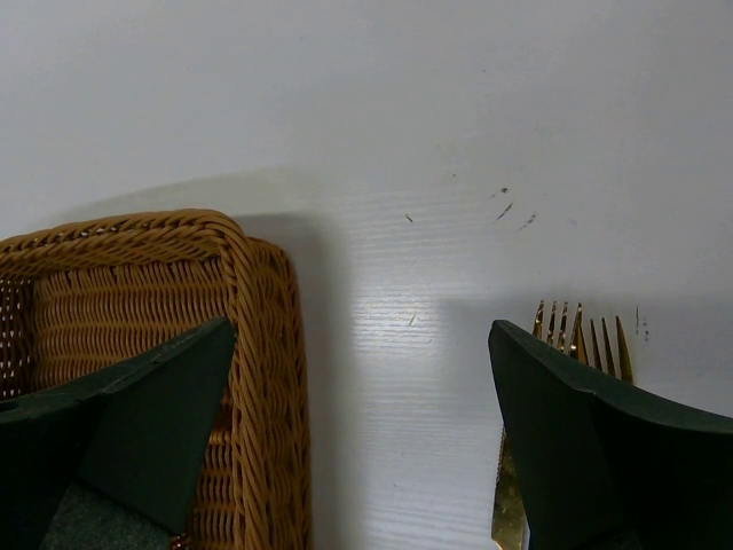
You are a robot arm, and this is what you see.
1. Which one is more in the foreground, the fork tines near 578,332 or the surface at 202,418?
surface at 202,418
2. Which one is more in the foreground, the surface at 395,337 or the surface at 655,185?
surface at 655,185
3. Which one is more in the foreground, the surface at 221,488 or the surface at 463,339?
surface at 463,339
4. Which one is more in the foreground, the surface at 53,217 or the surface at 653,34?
surface at 653,34
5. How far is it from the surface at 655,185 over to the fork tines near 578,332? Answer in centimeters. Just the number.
8.2
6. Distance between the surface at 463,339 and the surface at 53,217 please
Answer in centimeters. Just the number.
37.8
